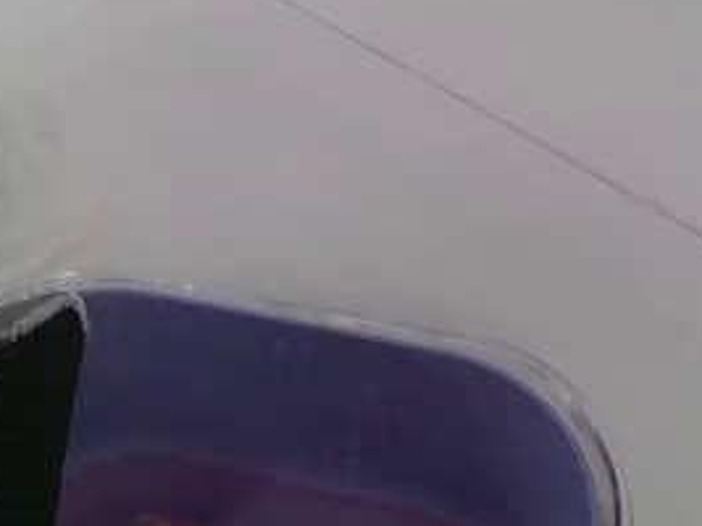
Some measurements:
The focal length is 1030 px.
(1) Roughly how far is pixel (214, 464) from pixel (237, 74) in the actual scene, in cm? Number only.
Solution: 20.2
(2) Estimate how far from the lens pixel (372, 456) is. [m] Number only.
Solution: 0.240
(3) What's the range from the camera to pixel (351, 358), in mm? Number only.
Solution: 222
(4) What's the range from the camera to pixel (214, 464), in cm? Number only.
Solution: 25.8
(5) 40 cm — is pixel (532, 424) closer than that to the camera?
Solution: yes
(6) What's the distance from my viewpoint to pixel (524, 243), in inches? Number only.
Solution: 13.4
